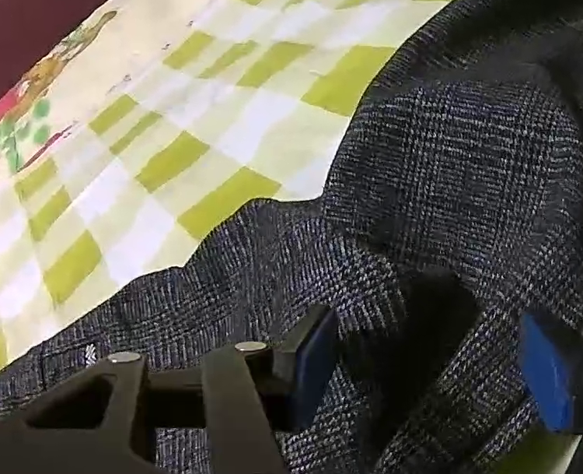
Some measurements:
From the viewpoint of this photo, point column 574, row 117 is 18.3cm away.
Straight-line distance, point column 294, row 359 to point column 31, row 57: 204.1cm.
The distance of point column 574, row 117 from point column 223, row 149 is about 24.5cm.
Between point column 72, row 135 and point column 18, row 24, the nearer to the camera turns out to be point column 72, row 135.
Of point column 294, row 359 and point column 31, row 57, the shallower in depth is point column 294, row 359.
